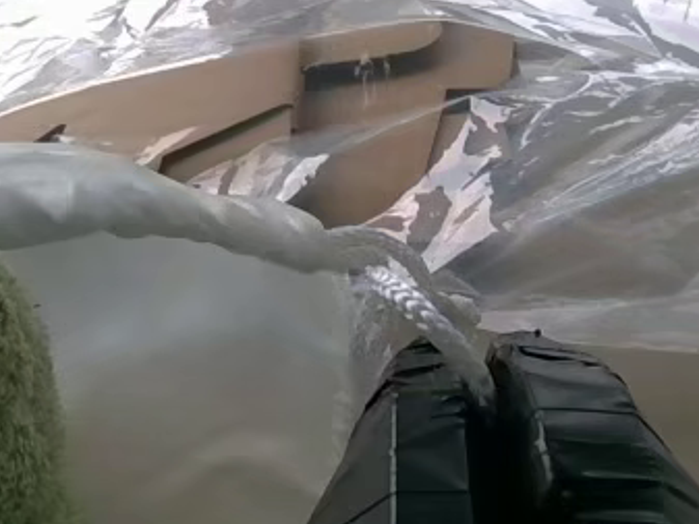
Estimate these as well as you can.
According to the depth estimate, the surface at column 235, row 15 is 0.25m from the camera.
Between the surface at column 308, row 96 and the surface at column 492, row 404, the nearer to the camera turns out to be the surface at column 492, row 404.
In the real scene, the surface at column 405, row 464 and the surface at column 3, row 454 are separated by 0.07m, point to point.
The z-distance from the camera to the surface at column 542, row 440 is 0.07m.
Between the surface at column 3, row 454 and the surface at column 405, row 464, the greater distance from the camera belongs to the surface at column 3, row 454.
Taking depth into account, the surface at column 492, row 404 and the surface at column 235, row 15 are 0.20m apart.
